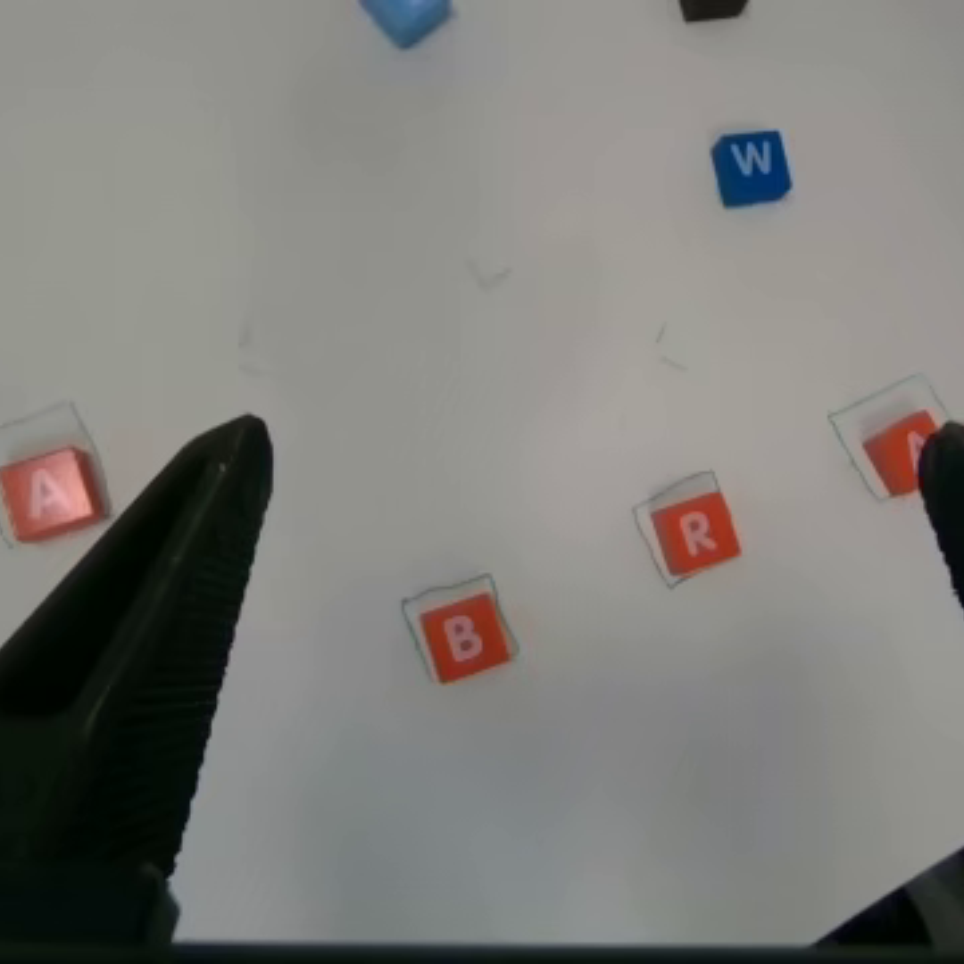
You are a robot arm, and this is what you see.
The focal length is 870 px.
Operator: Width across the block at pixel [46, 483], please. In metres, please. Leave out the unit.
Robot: 0.033
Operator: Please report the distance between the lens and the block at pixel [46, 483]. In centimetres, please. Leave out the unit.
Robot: 33.0
